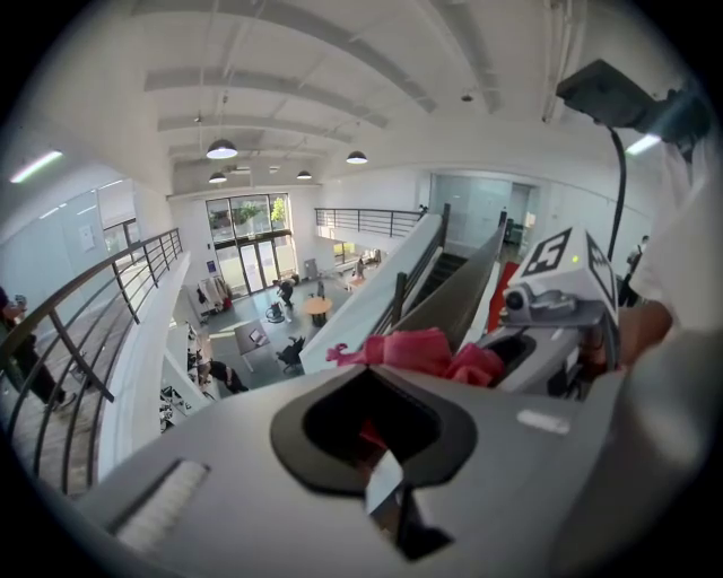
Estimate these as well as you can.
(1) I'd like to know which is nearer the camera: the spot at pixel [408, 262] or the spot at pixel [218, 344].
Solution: The spot at pixel [408, 262].
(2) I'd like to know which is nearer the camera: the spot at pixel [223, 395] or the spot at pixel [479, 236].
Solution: The spot at pixel [223, 395].
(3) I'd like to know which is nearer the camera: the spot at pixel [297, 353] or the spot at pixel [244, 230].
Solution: The spot at pixel [297, 353].
